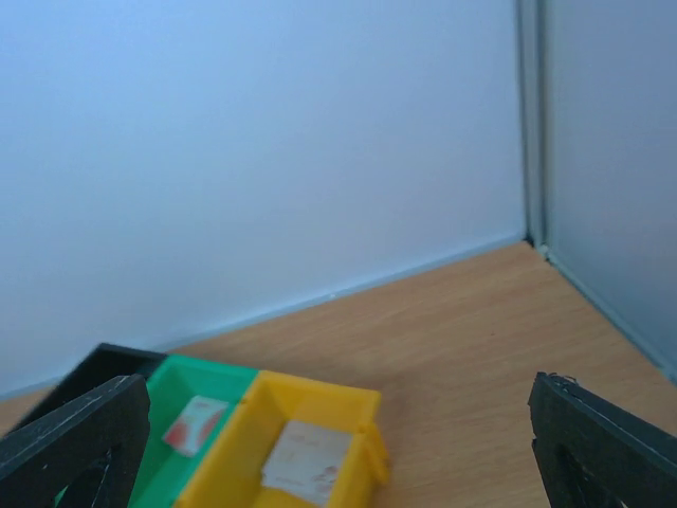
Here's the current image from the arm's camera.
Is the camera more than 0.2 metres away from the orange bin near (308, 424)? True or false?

True

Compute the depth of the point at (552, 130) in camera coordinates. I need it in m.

0.479 metres

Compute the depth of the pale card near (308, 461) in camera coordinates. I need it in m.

0.354 metres

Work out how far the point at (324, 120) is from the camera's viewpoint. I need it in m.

0.475 metres

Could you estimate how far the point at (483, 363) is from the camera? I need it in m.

0.412 metres

